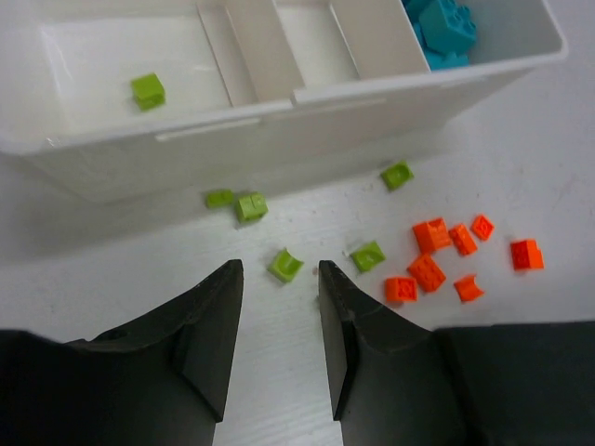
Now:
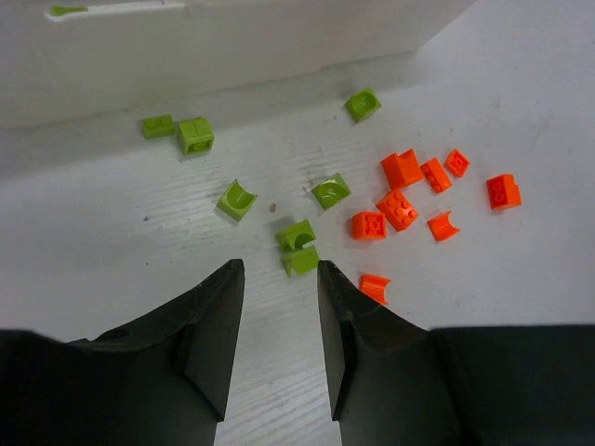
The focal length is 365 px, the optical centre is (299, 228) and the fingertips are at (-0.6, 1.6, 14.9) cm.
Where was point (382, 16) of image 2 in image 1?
[419, 109]
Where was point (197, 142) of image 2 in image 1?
[253, 214]
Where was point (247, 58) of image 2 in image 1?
[301, 145]
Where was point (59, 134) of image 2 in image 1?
[137, 205]
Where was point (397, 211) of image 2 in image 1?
[427, 274]
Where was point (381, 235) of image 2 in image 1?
[412, 298]
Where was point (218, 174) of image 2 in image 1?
[268, 240]
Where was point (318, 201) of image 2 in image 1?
[356, 265]
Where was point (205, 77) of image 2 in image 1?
[263, 159]
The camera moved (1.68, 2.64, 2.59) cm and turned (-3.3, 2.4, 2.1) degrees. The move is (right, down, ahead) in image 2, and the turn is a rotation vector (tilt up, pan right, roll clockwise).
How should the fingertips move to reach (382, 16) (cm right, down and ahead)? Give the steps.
In image 1: (419, 109)
Lens distortion: small
Corrected for the turn = (419, 109) rotated by (3.3, -2.4, -2.1) degrees = (400, 83)
Disparity in y = 83 − 16 = 67 px
Pixels from centre = 83 − 228 = -145 px
Depth = (focal length × move down − pixels from centre × move ahead) ÷ disparity = (365 × 2.64 − (-145) × 2.59) ÷ 67 = (963.6 − (-375.55)) ÷ 67 = 1339.15 ÷ 67 = 20.0 cm
Right of the camera ≈ 4.6 cm
Down from the camera ≈ -11.8 cm
From the fingertips = (right, down, depth) − fingertips = (4.6, -11.8, 20.0) − (-0.6, 1.6, 14.9) = (5.2, -13.4, 5.1) cm
Between the fingers? no
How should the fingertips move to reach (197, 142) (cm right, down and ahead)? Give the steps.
In image 1: (253, 214)
Lens distortion: small
Corrected for the turn = (253, 214) rotated by (3.3, -2.4, -2.1) degrees = (236, 195)
Disparity in y = 195 − 142 = 53 px
Pixels from centre = 195 − 228 = -33 px
Depth = (focal length × move down − pixels from centre × move ahead) ÷ disparity = (365 × 2.64 − (-33) × 2.59) ÷ 53 = (963.6 − (-85.47)) ÷ 53 = 1049.07 ÷ 53 = 19.8 cm
Right of the camera = (x − centre x) × depth ÷ focal length = (197 − 299) × 19.8 ÷ 365 = -5.5 cm
Down from the camera = (y − centre y) × depth ÷ focal length = (142 − 228) × 19.8 ÷ 365 = -4.7 cm
From the fingertips = (right, down, depth) − fingertips = (-5.5, -4.7, 19.8) − (-0.6, 1.6, 14.9) = (-4.9, -6.3, 4.9) cm
Between the fingers? no
